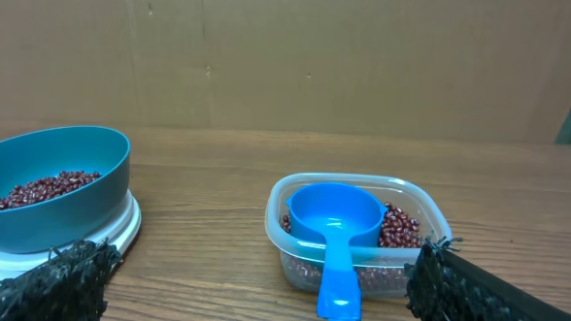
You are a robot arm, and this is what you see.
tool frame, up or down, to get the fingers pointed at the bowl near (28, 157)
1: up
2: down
2: down
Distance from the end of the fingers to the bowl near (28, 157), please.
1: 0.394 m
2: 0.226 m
1: 0.394 m
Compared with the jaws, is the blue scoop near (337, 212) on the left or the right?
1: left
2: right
2: right
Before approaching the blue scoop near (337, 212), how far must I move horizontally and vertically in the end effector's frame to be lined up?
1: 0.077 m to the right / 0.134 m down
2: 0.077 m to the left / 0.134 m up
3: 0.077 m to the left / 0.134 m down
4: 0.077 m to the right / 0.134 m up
1: 0.077 m to the right / 0.134 m down
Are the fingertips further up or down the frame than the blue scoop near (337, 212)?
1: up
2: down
2: down
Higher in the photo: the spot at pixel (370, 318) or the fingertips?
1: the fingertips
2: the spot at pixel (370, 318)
1: the fingertips
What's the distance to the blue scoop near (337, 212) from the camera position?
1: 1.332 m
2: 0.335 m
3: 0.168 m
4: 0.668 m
2: 0.335 m
